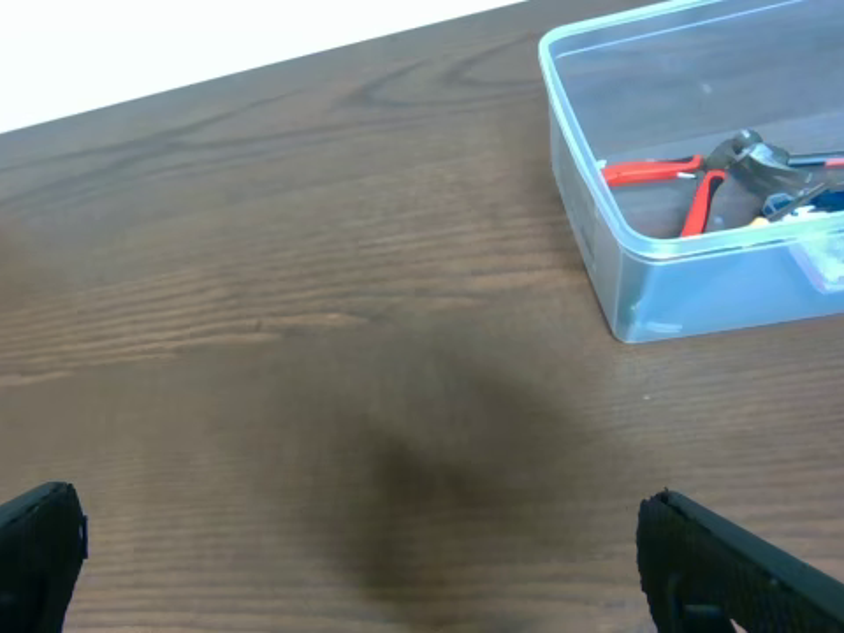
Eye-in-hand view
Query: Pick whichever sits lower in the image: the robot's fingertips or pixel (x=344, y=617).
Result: pixel (x=344, y=617)
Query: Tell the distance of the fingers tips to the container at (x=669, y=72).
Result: 398 mm
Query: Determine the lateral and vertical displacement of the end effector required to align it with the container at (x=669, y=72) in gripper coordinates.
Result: 203 mm right, 53 mm up
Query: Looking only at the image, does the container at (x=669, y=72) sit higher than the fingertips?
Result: yes
